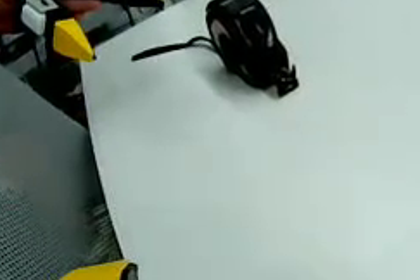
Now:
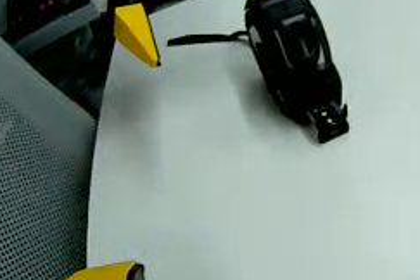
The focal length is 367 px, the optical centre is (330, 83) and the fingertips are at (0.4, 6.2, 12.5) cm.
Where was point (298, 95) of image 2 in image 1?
[257, 67]
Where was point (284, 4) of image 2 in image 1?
[237, 1]
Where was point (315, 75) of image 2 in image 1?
[267, 51]
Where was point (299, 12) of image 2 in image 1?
[251, 5]
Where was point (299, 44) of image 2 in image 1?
[255, 26]
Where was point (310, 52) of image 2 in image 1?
[263, 31]
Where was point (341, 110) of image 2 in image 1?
[290, 71]
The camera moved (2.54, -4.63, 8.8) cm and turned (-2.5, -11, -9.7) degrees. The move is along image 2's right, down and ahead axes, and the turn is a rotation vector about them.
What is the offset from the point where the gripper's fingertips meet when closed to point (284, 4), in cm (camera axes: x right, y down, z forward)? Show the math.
In image 1: (237, 1)
Lens distortion: too large to triangulate
Depth by eye ≈ 26.9 cm
Right of the camera ≈ -3.5 cm
Down from the camera ≈ -6.0 cm
From the fingertips = (right, down, depth) - fingertips = (-3.5, -6.0, 26.9) - (0.4, 6.2, 12.5) = (-3.9, -12.2, 14.4) cm
Between the fingers? no
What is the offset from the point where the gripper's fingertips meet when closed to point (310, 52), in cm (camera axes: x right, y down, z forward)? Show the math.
In image 1: (263, 31)
Lens distortion: small
Corrected for the turn = (263, 31) rotated by (2.5, 11, 9.7) degrees = (345, 11)
Disparity in y = 11 - 52 = -41 px
Pixels from centre = 11 - 83 = -72 px
Depth = (focal length · move down - pixels from centre · move ahead) / disparity = (367 · (-4.63) - (-72) · 8.8) / (-41) = (-1699.21 - (-633.6)) / (-41) = -1065.61 / (-41) = 26.0 cm
Right of the camera = (x - centre x) · depth / focal length = (310 - 330) · 26.0 / 367 = -1.4 cm
Down from the camera = (y - centre y) · depth / focal length = (52 - 83) · 26.0 / 367 = -2.2 cm
From the fingertips = (right, down, depth) - fingertips = (-1.4, -2.2, 26.0) - (0.4, 6.2, 12.5) = (-1.8, -8.4, 13.5) cm
Between the fingers? no
